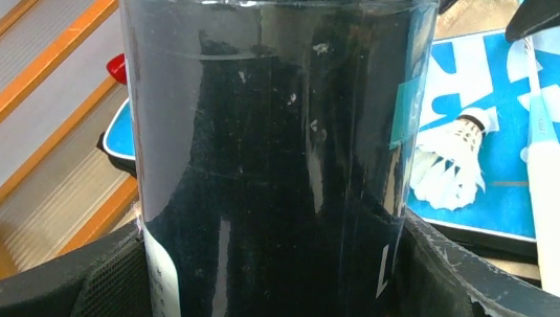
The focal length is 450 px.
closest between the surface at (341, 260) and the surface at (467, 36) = surface at (341, 260)
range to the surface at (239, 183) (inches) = 3.3
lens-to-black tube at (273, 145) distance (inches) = 3.2
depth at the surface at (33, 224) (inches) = 21.9
